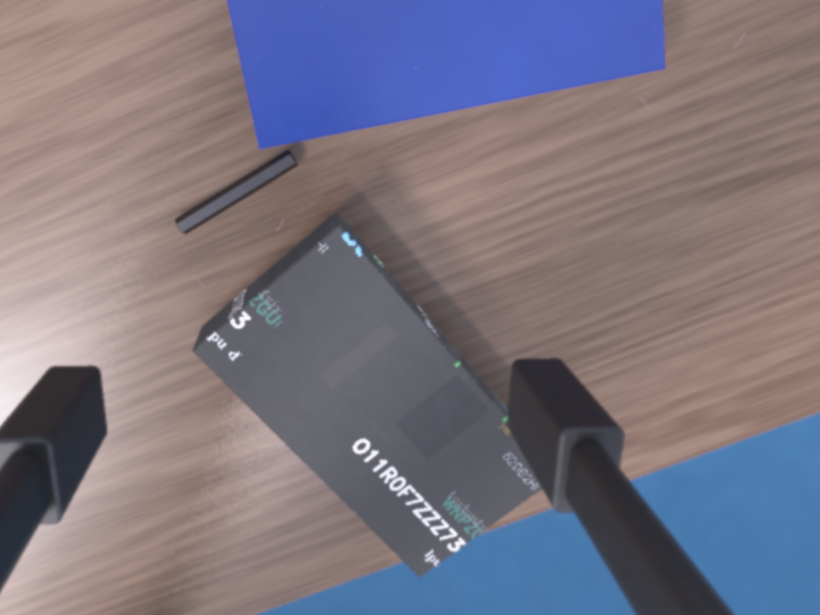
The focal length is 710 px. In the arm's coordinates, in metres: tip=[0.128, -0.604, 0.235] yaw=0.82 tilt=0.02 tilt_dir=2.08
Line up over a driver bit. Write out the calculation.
Driver bit: pixel (235, 192)
Spot straight below the gripper: (303, 211)
Offset right in the picture ≈ -0.030 m
Offset up in the picture ≈ 0.010 m
Picture right, in the arm's axes = (cos(yaw), sin(yaw)) = (cos(0.82), sin(0.82)) = (0.682, 0.731)
Picture up, in the arm's axes = (-sin(yaw), cos(yaw)) = (-0.731, 0.682)
Move = offset right × picture right + offset up × picture up = -0.030 × (0.682, 0.731) + 0.010 × (-0.731, 0.682) = (-0.028, -0.015) m
New position = tip + move = (0.128, -0.604) + (-0.028, -0.015) = (0.100, -0.619) m
Length of the move = √((-0.028)² + (-0.015)²) = 0.032 m
Lined up already (within 0.02 m)? 0.032 ≥ 0.02, so no
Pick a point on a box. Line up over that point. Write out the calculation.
Box: pixel (370, 396)
Spot straight below the gripper: (303, 211)
Offset right in the picture ≈ 0.029 m
Offset up in the picture ≈ -0.078 m
Picture right, in the arm's axes = (cos(yaw), sin(yaw)) = (cos(0.82), sin(0.82)) = (0.682, 0.731)
Picture up, in the arm's axes = (-sin(yaw), cos(yaw)) = (-0.731, 0.682)
Move = offset right × picture right + offset up × picture up = 0.029 × (0.682, 0.731) + (-0.078) × (-0.731, 0.682) = (0.077, -0.032) m
New position = tip + move = (0.128, -0.604) + (0.077, -0.032) = (0.205, -0.636) m
Length of the move = √(0.077² + (-0.032)²) = 0.083 m
Lined up already (within 0.02 m)? 0.083 ≥ 0.02, so no
